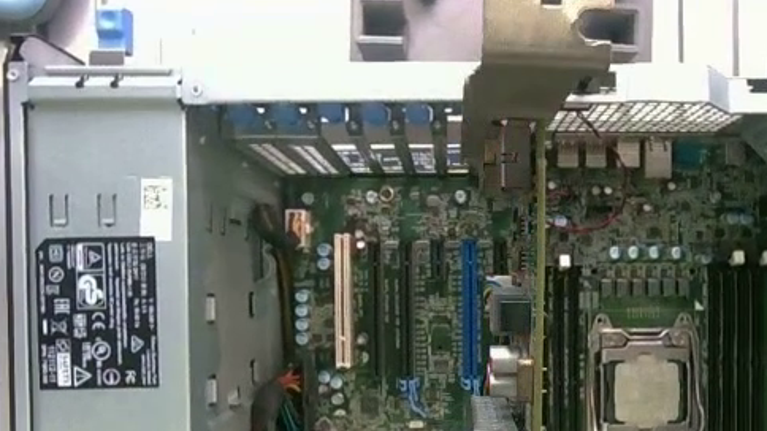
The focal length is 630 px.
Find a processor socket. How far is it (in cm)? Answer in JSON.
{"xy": [645, 379], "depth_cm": 41.0}
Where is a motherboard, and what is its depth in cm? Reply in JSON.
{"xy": [415, 268], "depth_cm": 41.1}
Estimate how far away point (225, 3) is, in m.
0.425
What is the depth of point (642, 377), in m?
0.410
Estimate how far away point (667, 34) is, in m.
0.437
